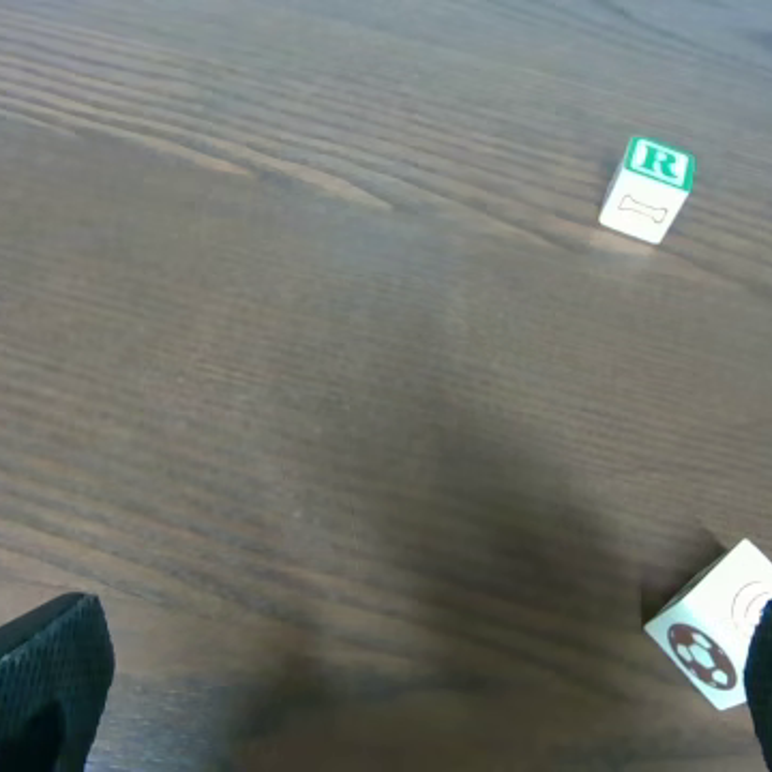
What side-to-side motion aligns the claw with the cube located at (655,174) in mm? A rough figure will do.
=> Right 97 mm
How far is the cube located at (655,174) from the tool's pointing line, up or down, in the wrist camera image in mm? A rough figure will do.
=> Up 24 mm
gripper pushed 300 mm where it points... still short of the cube located at (655,174)? True or false?
=> False
